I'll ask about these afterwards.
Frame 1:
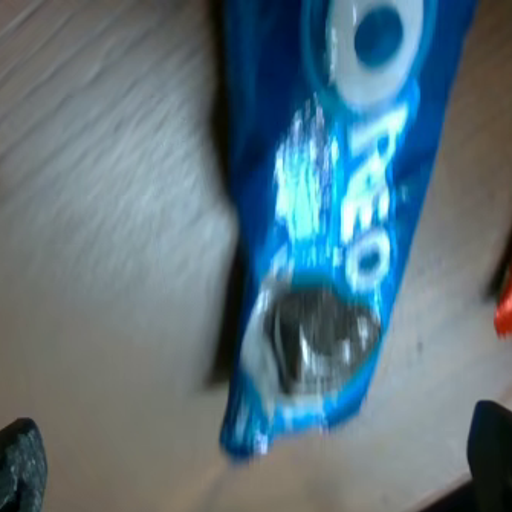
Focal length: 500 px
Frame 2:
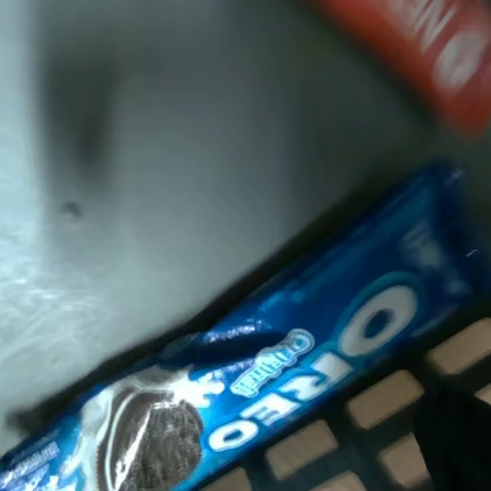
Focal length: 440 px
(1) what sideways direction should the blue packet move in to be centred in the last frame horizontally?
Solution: right
